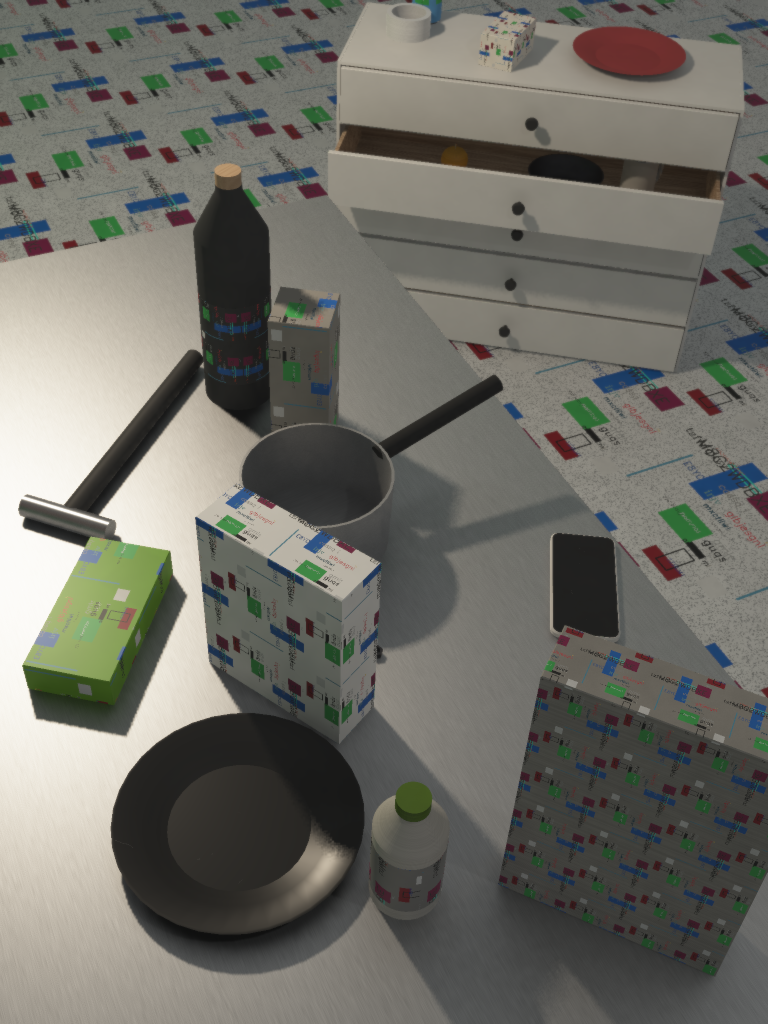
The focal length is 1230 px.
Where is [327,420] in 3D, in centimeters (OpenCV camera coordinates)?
(-6.8, -10.9, 147.0)

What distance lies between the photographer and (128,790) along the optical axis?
3.727 ft

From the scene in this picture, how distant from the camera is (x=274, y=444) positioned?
4.586 ft

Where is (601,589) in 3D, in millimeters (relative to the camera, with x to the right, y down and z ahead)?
(240, 85, 1354)

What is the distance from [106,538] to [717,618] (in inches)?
56.06

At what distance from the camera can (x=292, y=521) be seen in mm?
1123

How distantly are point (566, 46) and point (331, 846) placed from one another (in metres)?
2.105

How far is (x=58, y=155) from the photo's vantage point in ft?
11.814

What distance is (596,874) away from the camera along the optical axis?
102.6cm

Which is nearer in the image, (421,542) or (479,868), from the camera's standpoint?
(479,868)

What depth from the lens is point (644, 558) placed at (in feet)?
8.262

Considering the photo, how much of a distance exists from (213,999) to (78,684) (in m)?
0.344

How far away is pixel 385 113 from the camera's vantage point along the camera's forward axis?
8.659 ft

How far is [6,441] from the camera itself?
1.502m

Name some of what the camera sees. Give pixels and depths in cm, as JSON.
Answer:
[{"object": "box", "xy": [289, 610], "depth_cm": 111.7}]

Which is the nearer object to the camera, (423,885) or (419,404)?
(423,885)

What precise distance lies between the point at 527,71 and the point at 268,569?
1.832 meters
